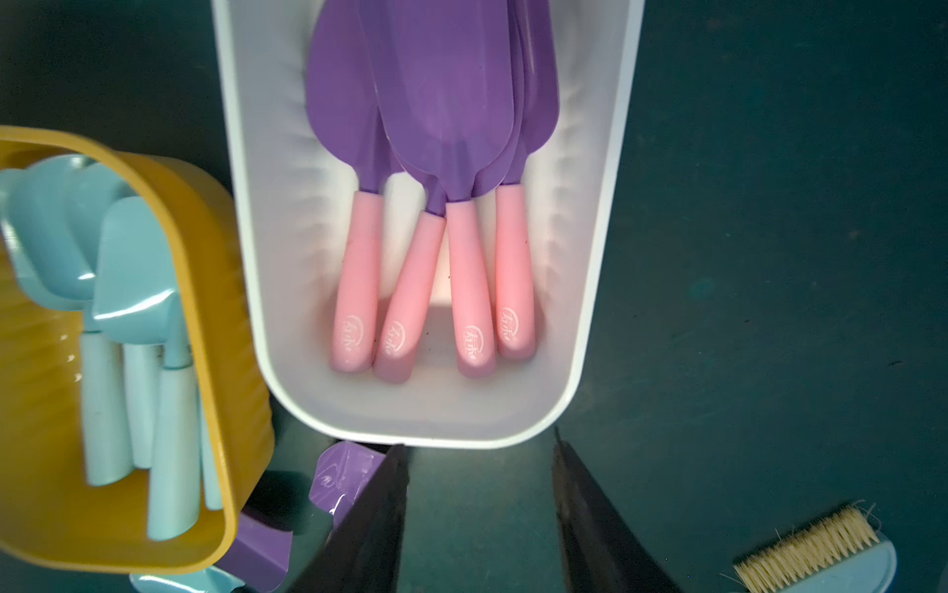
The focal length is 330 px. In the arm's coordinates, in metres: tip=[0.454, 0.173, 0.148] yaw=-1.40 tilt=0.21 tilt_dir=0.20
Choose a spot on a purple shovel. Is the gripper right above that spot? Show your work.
Purple shovel: at (340, 91)
Where the gripper would land: (477, 325)
Gap right in the picture: about -0.072 m
Gap up in the picture: about 0.117 m
Picture right, in the arm's axes = (cos(yaw), sin(yaw)) = (cos(-1.40), sin(-1.40)) = (0.170, -0.985)
Picture up, in the arm's axes = (-sin(yaw), cos(yaw)) = (0.985, 0.170)
Move = gap right * picture right + gap up * picture up = -0.072 * (0.170, -0.985) + 0.117 * (0.985, 0.170) = (0.103, 0.091) m
New position = tip + move = (0.454, 0.173) + (0.103, 0.091) = (0.557, 0.264) m
Distance to move = sqrt(0.103^2 + 0.091^2) = 0.137 m
Lined up (within 0.02 m)? 0.137 >= 0.02, so no
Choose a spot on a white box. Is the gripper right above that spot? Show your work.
White box: at (294, 188)
Where the gripper would land: (477, 325)
Gap right in the picture: about -0.096 m
Gap up in the picture: about 0.072 m
Picture right, in the arm's axes = (cos(yaw), sin(yaw)) = (cos(-1.40), sin(-1.40)) = (0.170, -0.985)
Picture up, in the arm's axes = (-sin(yaw), cos(yaw)) = (0.985, 0.170)
Move = gap right * picture right + gap up * picture up = -0.096 * (0.170, -0.985) + 0.072 * (0.985, 0.170) = (0.055, 0.107) m
New position = tip + move = (0.454, 0.173) + (0.055, 0.107) = (0.509, 0.280) m
Distance to move = sqrt(0.055^2 + 0.107^2) = 0.120 m
Lined up (within 0.02 m)? 0.120 >= 0.02, so no
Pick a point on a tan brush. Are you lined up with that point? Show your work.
Tan brush: at (834, 554)
Where the gripper would land: (477, 325)
Gap right in the picture: about 0.302 m
Gap up in the picture: about -0.207 m
Picture right, in the arm's axes = (cos(yaw), sin(yaw)) = (cos(-1.40), sin(-1.40)) = (0.170, -0.985)
Picture up, in the arm's axes = (-sin(yaw), cos(yaw)) = (0.985, 0.170)
Move = gap right * picture right + gap up * picture up = 0.302 * (0.170, -0.985) + (-0.207) * (0.985, 0.170) = (-0.153, -0.333) m
New position = tip + move = (0.454, 0.173) + (-0.153, -0.333) = (0.301, -0.160) m
Distance to move = sqrt((-0.153)^2 + (-0.333)^2) = 0.366 m
Lined up (within 0.02 m)? 0.366 >= 0.02, so no
